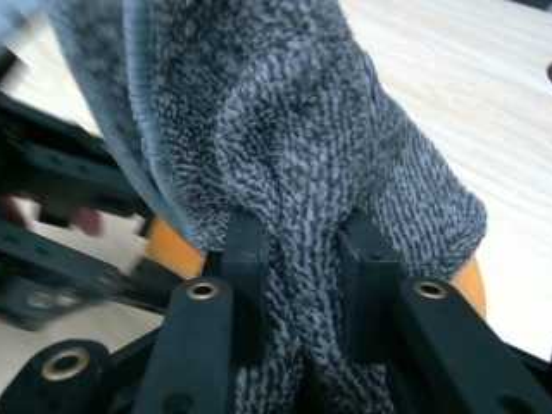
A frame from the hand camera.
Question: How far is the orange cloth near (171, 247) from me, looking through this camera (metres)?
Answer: 0.15 m

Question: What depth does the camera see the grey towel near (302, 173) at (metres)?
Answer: 0.08 m

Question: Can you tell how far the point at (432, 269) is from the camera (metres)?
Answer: 0.10 m

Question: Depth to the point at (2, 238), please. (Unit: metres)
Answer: 0.13 m

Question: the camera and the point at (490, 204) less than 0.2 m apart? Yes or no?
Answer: no

